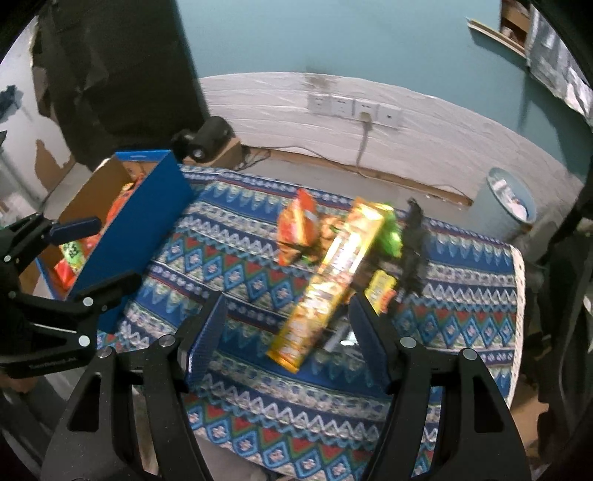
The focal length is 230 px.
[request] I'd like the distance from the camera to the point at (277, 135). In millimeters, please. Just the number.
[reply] 929
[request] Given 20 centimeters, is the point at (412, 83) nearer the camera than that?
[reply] no
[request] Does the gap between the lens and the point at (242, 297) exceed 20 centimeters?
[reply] yes
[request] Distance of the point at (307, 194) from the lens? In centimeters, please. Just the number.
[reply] 29.0
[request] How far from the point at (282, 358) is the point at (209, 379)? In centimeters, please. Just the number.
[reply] 9.8
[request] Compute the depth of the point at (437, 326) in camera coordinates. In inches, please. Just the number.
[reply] 9.8
